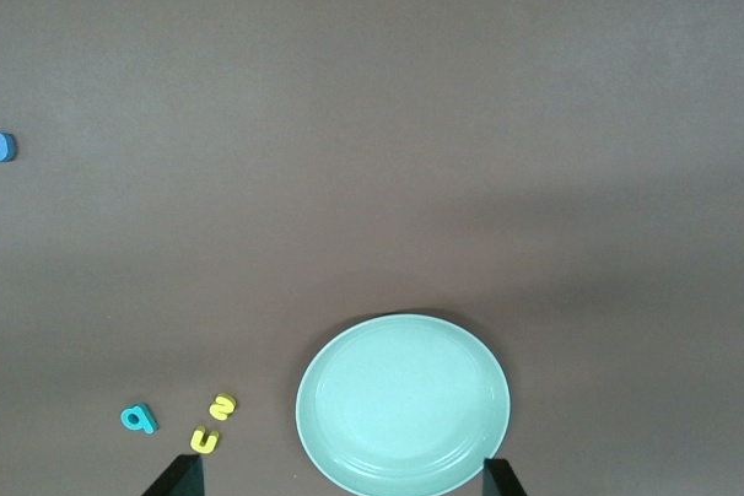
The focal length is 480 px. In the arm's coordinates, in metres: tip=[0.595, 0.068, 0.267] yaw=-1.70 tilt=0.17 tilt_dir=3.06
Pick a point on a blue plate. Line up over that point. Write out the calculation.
Blue plate: at (404, 397)
Spot straight below the gripper: (360, 278)
Gap right in the image ≈ 0.039 m
Gap up in the image ≈ -0.117 m
Image right, in the arm's axes = (cos(yaw), sin(yaw)) = (cos(-1.70), sin(-1.70)) = (-0.129, -0.992)
Image up, in the arm's axes = (-sin(yaw), cos(yaw)) = (0.992, -0.129)
Move = gap right × image right + gap up × image up = 0.039 × (-0.129, -0.992) + (-0.117) × (0.992, -0.129) = (-0.121, -0.024) m
Goal = tip + move = (0.595, 0.068) + (-0.121, -0.024) = (0.474, 0.044) m
Distance to move = √((-0.121)² + (-0.024)²) = 0.123 m
Lined up already (within 0.02 m)? 0.123 ≥ 0.02, so no
